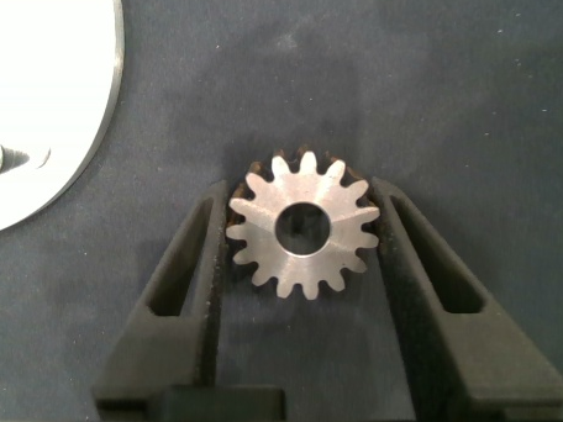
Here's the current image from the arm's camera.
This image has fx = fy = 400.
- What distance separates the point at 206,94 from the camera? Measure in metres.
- 0.13m
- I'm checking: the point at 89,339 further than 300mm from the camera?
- No
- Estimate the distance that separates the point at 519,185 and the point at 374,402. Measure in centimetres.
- 9cm
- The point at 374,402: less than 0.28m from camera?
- Yes
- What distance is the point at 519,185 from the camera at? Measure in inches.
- 5in
